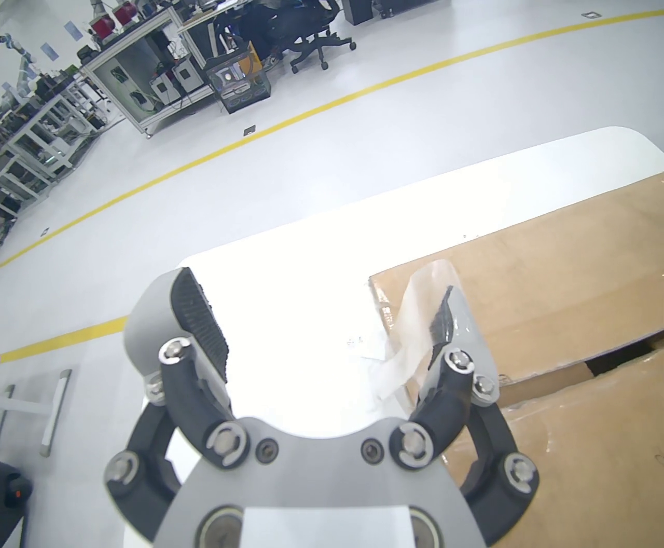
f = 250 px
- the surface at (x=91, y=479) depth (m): 1.049
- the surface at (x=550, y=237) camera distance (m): 0.195
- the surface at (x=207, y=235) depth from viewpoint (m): 1.596
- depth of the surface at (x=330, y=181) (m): 1.487
